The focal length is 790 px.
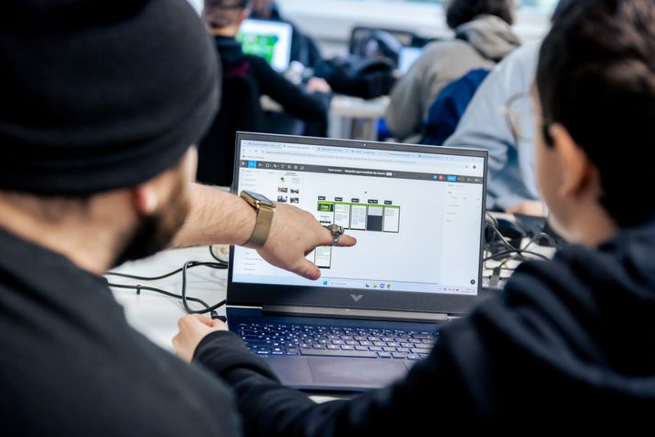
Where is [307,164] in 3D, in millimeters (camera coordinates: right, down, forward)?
(-38, -101, 1482)

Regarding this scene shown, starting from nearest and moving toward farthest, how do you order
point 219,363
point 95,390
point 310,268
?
point 95,390, point 219,363, point 310,268

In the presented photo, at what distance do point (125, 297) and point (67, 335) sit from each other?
868 millimetres

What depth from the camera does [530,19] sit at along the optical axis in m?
6.50

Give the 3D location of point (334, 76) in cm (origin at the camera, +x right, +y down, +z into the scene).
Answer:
(4, -83, 463)

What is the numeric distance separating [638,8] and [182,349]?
31.1 inches

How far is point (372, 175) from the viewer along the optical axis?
4.89 ft

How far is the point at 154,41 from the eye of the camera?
724mm

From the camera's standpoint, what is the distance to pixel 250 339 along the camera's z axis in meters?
1.29

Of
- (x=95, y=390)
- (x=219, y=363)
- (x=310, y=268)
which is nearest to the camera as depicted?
(x=95, y=390)

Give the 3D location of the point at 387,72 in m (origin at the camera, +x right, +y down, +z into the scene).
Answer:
(0.35, -0.85, 4.62)

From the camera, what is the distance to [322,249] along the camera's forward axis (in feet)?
4.83

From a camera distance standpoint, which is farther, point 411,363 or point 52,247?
point 411,363

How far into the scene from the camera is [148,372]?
684 mm

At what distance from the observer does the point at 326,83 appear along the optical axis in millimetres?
4648

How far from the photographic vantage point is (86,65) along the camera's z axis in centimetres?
68

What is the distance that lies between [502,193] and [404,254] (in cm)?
128

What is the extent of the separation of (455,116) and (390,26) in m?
3.50

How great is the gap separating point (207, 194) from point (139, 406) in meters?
0.83

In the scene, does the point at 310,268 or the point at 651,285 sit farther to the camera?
the point at 310,268

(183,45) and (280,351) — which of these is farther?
(280,351)

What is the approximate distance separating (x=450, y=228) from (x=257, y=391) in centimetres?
61

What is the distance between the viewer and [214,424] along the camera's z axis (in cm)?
71
